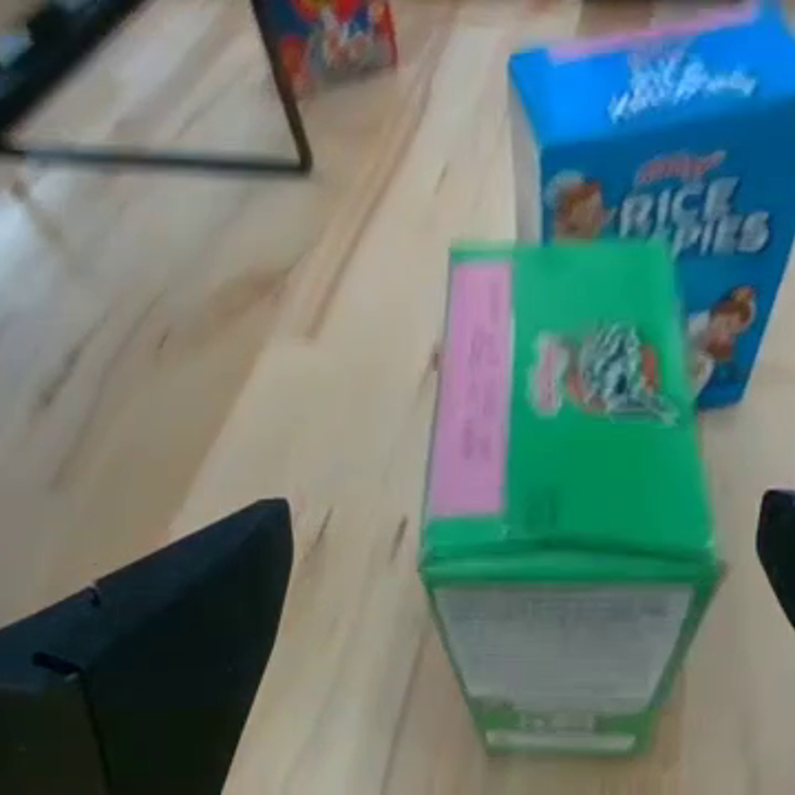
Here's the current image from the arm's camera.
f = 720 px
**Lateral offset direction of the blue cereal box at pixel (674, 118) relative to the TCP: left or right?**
right

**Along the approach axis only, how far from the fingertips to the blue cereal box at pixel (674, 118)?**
7.9 cm

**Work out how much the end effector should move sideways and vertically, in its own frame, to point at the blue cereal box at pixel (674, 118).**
right 3.9 cm / up 6.2 cm

